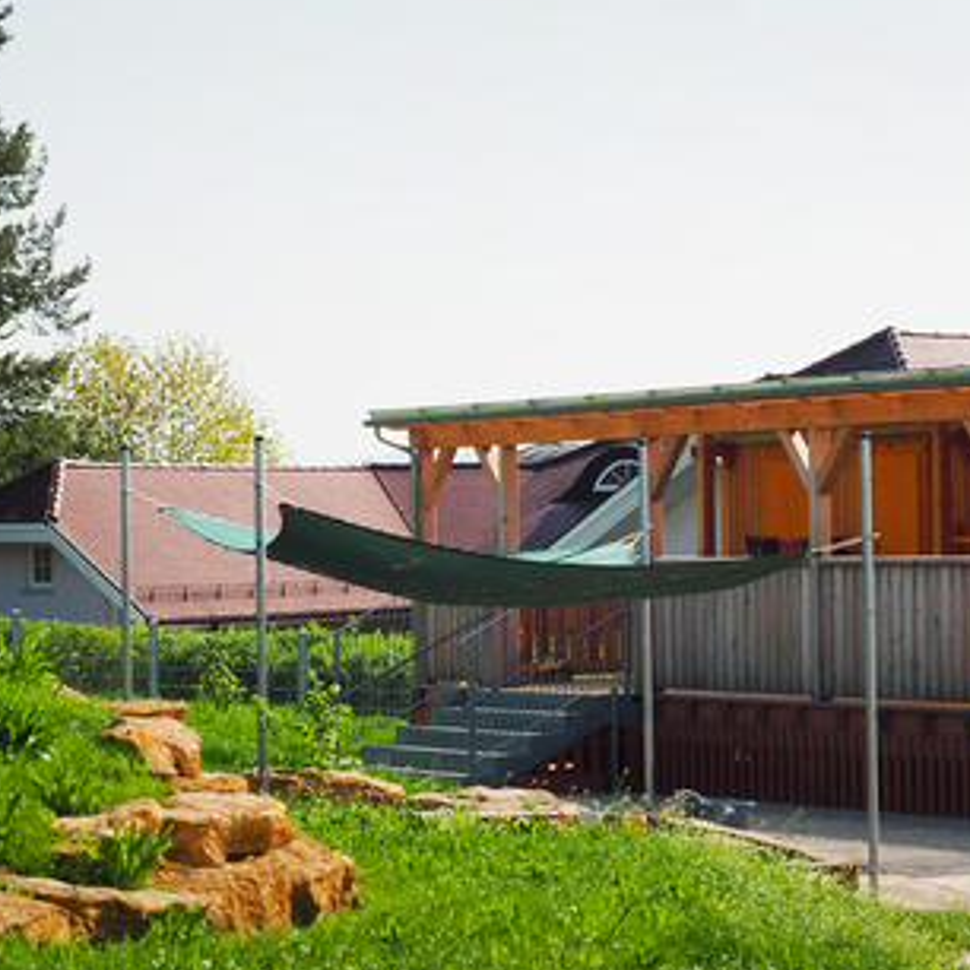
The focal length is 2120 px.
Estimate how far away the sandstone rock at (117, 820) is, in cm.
745.3
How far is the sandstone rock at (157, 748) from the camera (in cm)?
935.5
